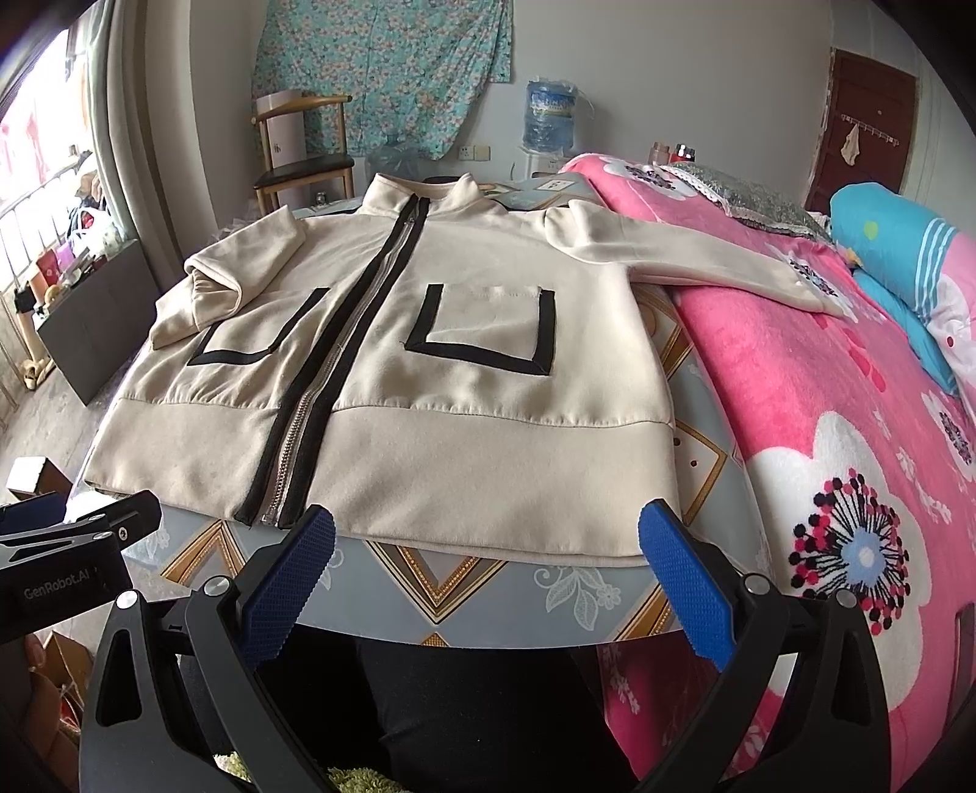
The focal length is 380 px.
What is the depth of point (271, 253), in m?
0.410
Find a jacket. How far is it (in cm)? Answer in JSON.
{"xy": [435, 365], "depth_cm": 28.3}
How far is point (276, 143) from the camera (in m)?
1.280
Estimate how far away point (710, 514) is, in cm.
20.0
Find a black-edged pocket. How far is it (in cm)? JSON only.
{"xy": [510, 320], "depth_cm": 32.9}
